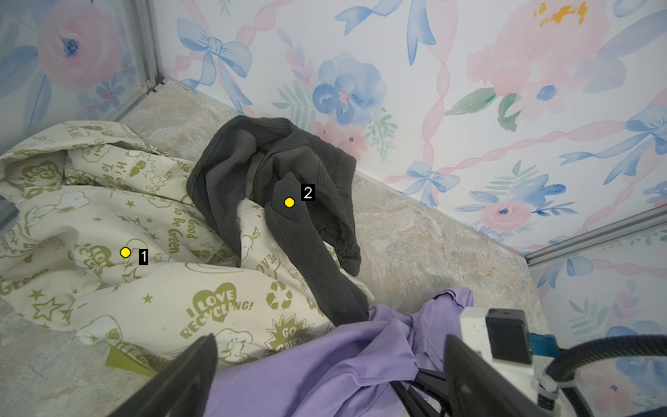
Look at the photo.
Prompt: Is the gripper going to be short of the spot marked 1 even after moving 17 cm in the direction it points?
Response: No

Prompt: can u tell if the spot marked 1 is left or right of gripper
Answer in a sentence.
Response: That's left.

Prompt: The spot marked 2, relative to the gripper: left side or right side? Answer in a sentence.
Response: Pretty sure it's left.

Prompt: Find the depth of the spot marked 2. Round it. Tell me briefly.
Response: 32 cm.

